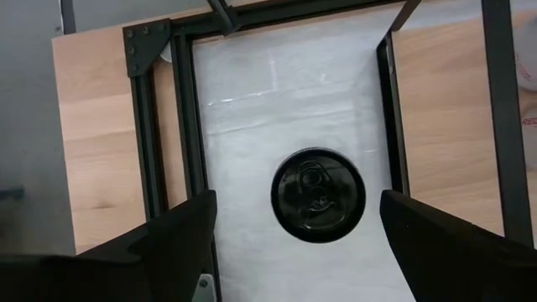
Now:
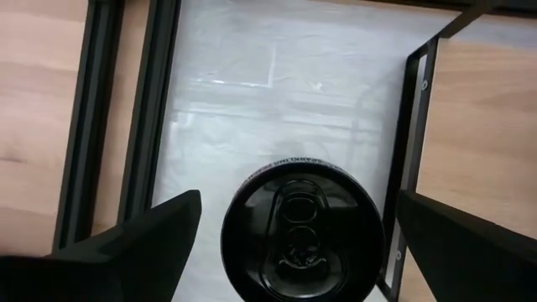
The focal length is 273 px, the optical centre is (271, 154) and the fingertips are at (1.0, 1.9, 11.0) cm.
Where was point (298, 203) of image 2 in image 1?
[309, 174]
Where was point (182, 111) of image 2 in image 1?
[215, 137]
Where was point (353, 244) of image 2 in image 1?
[349, 191]
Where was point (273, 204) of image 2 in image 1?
[295, 179]
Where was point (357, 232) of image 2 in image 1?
[350, 183]
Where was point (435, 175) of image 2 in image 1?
[418, 134]
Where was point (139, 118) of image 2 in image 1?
[187, 153]
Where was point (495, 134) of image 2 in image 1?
[454, 91]
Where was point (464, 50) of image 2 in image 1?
[413, 35]
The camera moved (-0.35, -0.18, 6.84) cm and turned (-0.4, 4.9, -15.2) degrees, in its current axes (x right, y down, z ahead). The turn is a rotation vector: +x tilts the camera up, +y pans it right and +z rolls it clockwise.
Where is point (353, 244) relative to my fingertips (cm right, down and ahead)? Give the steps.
Match in image 1: (349, 191)
Lens distortion: small
Corrected for the turn = (349, 191) rotated by (0.4, -4.9, 15.2) degrees = (313, 204)
Shift in x = 313 − 353 = -40 px
Pixels from centre = 313 − 271 = 42 px
Depth = (focal length × move right − pixels from centre × move ahead) ÷ shift = (273 × (-0.35) − 42 × 6.84) ÷ (-40) = (-95.55 − 287.28) ÷ (-40) = -382.83 ÷ (-40) = 9.6 cm
Right of the camera = (x − centre x) × depth ÷ focal length = (353 − 271) × 9.6 ÷ 273 = 2.9 cm
Down from the camera = (y − centre y) × depth ÷ focal length = (244 − 154) × 9.6 ÷ 273 = 3.2 cm
From the fingertips = (right, down, depth) − fingertips = (2.9, 3.2, 9.6) − (1.0, 1.9, 11.0) = (1.9, 1.3, -1.4) cm
Would closing now pinch that exact spot? yes
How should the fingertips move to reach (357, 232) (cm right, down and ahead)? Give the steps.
Match in image 1: (350, 183)
Lens distortion: small
Corrected for the turn = (350, 183) rotated by (0.4, -4.9, 15.2) degrees = (316, 197)
Shift in x = 316 − 357 = -41 px
Pixels from centre = 316 − 271 = 45 px
Depth = (focal length × move right − pixels from centre × move ahead) ÷ shift = (273 × (-0.35) − 45 × 6.84) ÷ (-41) = (-95.55 − 307.8) ÷ (-41) = -403.35 ÷ (-41) = 9.8 cm
Right of the camera = (x − centre x) × depth ÷ focal length = (357 − 271) × 9.8 ÷ 273 = 3.1 cm
Down from the camera = (y − centre y) × depth ÷ focal length = (232 − 154) × 9.8 ÷ 273 = 2.8 cm
From the fingertips = (right, down, depth) − fingertips = (3.1, 2.8, 9.8) − (1.0, 1.9, 11.0) = (2.1, 0.9, -1.2) cm
Would closing now pinch that exact spot? maybe
